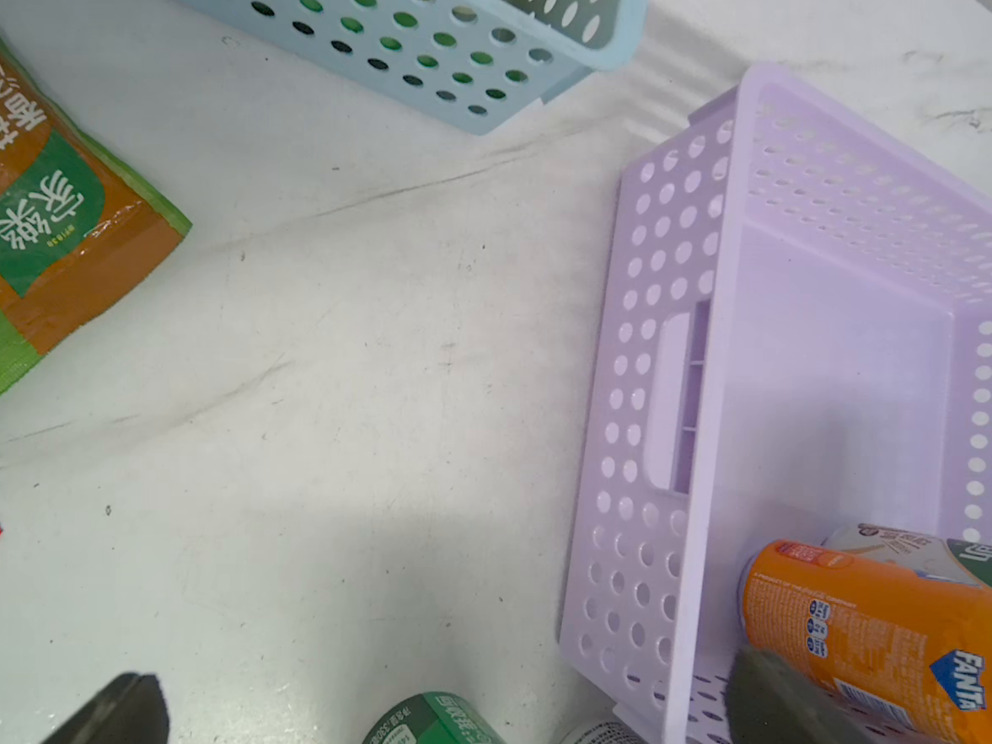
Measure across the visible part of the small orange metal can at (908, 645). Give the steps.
Physical span ≈ 6.1 cm
Endpoints: (879, 716), (935, 580)
Span in the image = √((935 − 879)² + (716 − 580)²) = 147 px
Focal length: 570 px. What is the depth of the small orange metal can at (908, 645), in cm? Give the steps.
Depth = focal length × physical span / span in the image = 570 × 6.1 / 147 = 23.7 cm
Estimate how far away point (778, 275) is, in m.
0.33
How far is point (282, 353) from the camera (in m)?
0.23
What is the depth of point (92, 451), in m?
0.20
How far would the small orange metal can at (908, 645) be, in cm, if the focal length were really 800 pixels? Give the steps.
Depth = focal length × physical span / span in the image = 800 × 6.1 / 147 = 33.2 cm
